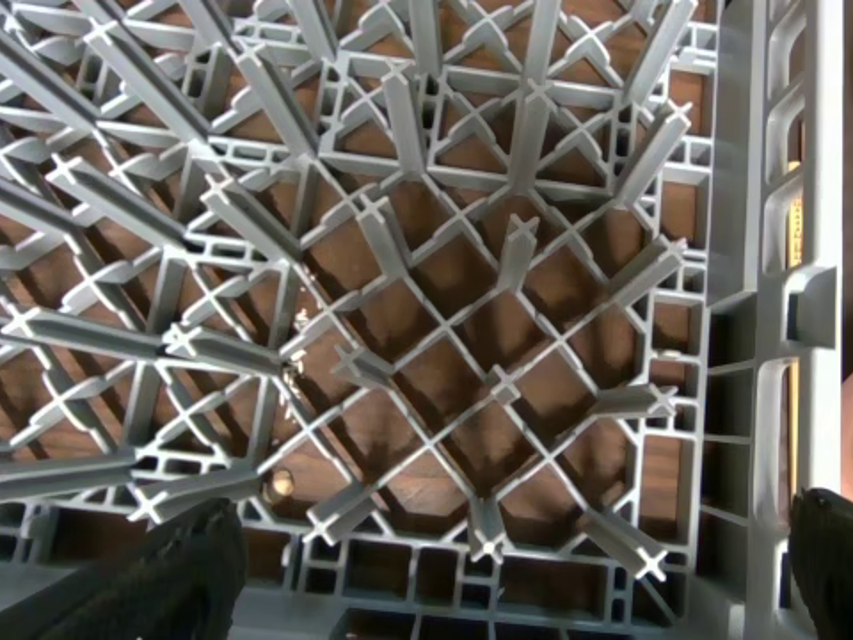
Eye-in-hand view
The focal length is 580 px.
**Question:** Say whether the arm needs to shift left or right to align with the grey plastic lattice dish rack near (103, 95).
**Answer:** left

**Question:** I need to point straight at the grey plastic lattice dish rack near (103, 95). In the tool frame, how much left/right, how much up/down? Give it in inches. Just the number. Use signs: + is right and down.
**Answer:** [-7.8, -1.9]

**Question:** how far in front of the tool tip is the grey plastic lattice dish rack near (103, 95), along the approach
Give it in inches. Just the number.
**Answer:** 9.0

